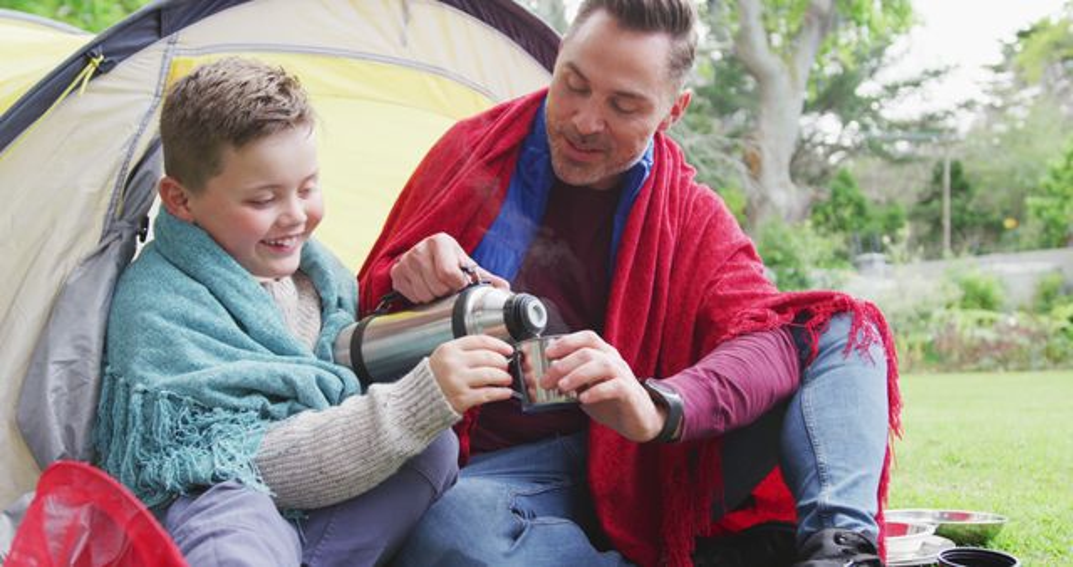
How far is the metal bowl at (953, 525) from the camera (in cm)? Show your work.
Endpoints: (885, 517), (1005, 523)
Real span: about 28.5 cm
Span in pixels = sqrt((1005 - 885)^2 + (523 - 517)^2) = 120 px
Focal length: about 1090 px
Distance = focal length * real span / span in pixels = 1090 * 28.5 / 120 = 258.9 cm
